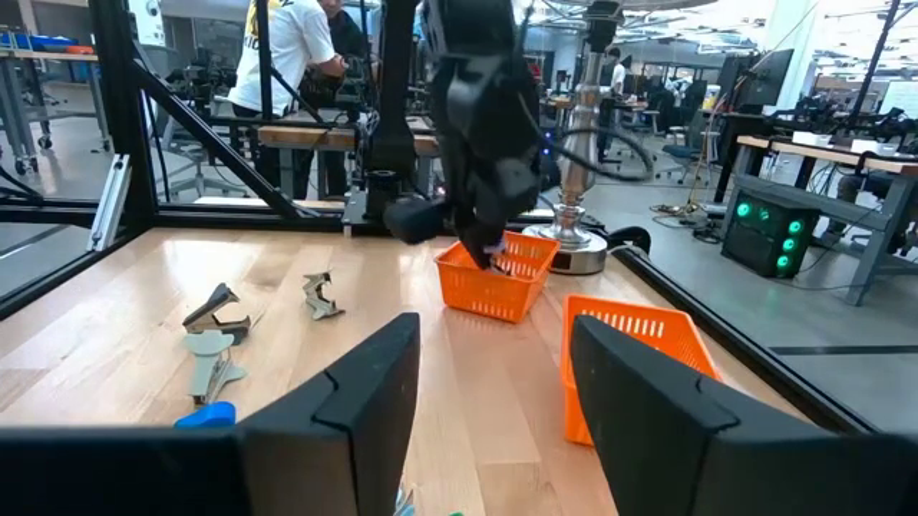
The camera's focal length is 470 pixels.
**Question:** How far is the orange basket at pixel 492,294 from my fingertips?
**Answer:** 38.7 cm.

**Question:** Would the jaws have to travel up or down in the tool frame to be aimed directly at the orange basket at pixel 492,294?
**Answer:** Down.

